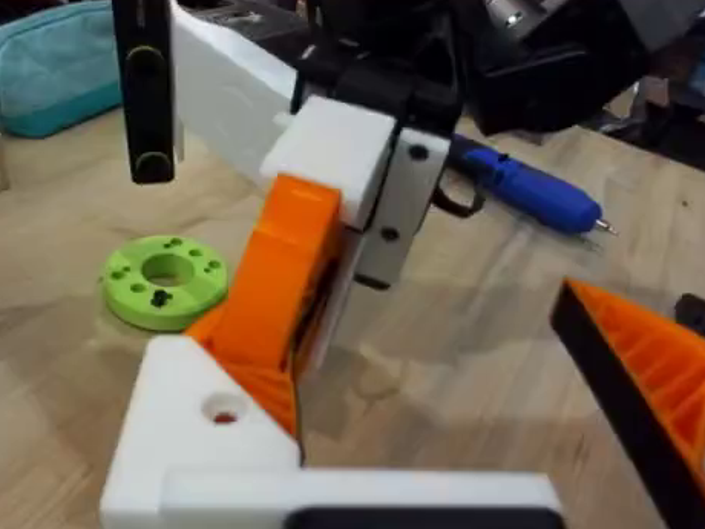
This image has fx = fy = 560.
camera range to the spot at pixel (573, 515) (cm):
33.8
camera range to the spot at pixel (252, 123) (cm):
25.0
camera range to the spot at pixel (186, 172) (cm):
53.9
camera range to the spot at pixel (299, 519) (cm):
8.2
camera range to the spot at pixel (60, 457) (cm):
28.2
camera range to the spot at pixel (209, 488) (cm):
8.6
